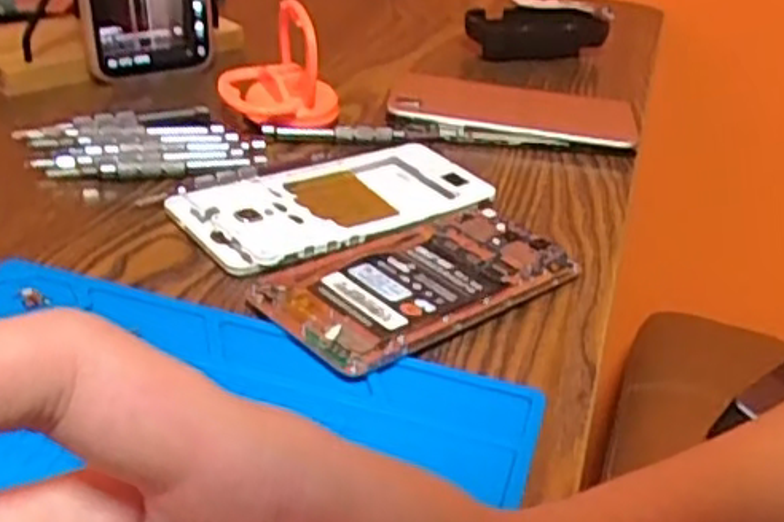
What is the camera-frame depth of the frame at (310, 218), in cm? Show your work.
Edge pixels: (192, 238), (478, 176)
Physical span across the view ≈ 14.5 cm
Span in pixels = √((478 − 192)² + (238 − 176)²) = 293 px
Focal length ≈ 910 px
Depth = focal length × physical span ÷ span in pixels = 910 × 14.5 ÷ 293 = 45.0 cm
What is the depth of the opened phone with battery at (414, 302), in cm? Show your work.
Edge pixels: (288, 335), (559, 245)
Physical span across the view ≈ 12.5 cm
Span in pixels = √((559 − 288)² + (335 − 245)²) = 286 px
Depth = focal length × physical span ÷ span in pixels = 910 × 12.5 ÷ 286 = 39.8 cm
